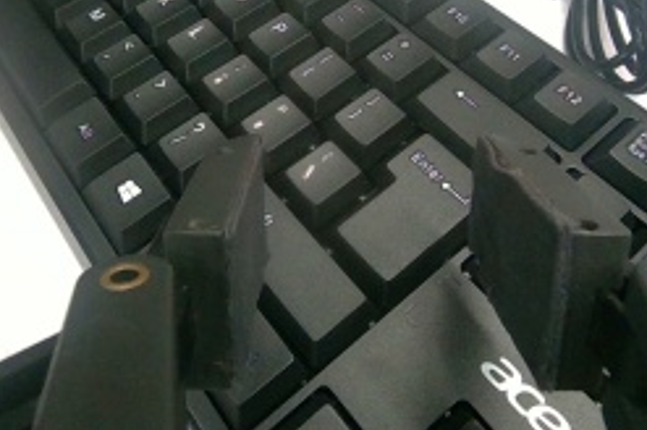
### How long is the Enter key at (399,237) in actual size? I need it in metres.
~0.036m

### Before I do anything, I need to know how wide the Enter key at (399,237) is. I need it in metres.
~0.019m

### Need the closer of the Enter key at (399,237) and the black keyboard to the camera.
the Enter key

